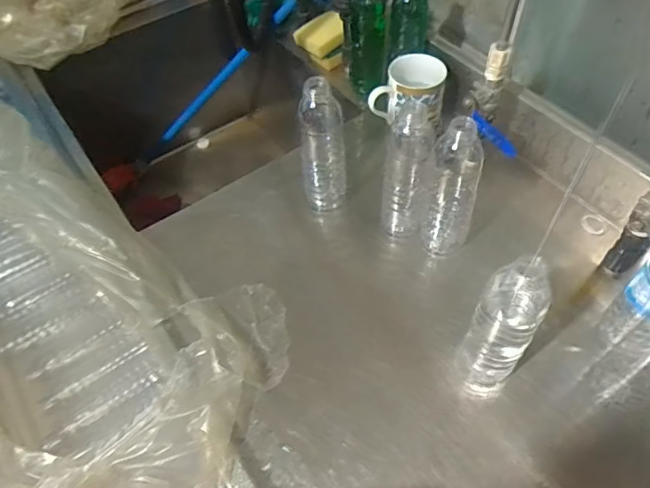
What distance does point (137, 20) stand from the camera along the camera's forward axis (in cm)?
113.8

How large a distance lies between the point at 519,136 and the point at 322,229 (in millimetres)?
336

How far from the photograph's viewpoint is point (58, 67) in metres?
1.01

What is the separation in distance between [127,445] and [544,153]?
65.7cm

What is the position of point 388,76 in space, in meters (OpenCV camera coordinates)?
(0.099, -0.261, 0.768)

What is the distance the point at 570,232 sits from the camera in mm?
695

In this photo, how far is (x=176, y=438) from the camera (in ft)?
1.79

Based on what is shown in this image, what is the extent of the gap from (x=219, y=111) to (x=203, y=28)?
0.23 meters

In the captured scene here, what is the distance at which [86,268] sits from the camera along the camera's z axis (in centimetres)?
64.4

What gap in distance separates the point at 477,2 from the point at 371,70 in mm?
230

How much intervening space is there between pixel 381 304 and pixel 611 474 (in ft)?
1.06

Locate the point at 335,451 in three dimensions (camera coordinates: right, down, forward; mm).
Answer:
(12, 228, 565)

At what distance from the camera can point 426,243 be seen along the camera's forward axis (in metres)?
0.69

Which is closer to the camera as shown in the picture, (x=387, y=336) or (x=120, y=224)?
(x=387, y=336)

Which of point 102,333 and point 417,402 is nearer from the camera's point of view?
point 417,402

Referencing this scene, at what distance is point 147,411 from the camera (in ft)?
1.81

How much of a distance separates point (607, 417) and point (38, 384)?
853mm

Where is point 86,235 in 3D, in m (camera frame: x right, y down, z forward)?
(-0.298, -0.011, 0.639)

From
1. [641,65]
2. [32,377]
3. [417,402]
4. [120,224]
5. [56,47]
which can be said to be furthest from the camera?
[56,47]

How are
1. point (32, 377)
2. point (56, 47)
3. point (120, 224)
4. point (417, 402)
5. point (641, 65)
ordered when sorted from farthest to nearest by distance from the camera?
point (56, 47) → point (32, 377) → point (120, 224) → point (641, 65) → point (417, 402)

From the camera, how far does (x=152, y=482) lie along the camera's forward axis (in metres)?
0.55

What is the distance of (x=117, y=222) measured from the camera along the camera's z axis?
772 mm

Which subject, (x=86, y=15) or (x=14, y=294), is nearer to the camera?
(x=14, y=294)
